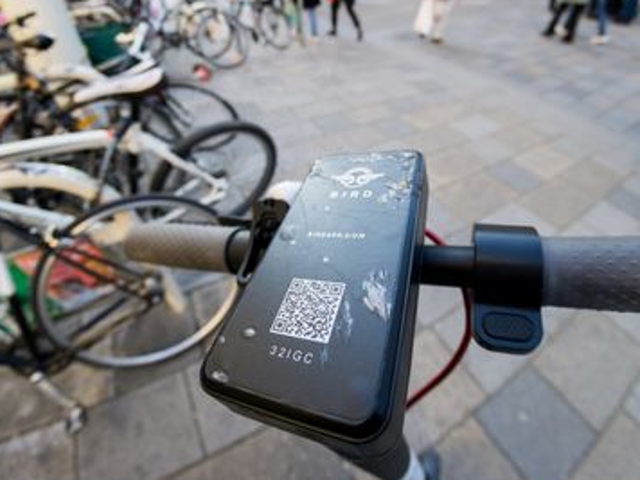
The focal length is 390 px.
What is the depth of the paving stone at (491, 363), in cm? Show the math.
Endpoints: (470, 343), (526, 361)
Real size ≈ 29.9 cm
Size in the image = √((526 - 470)² + (361 - 343)²) = 59 px
Distance = focal length × real size / size in the image = 390 × 29.9 / 59 = 197.6 cm
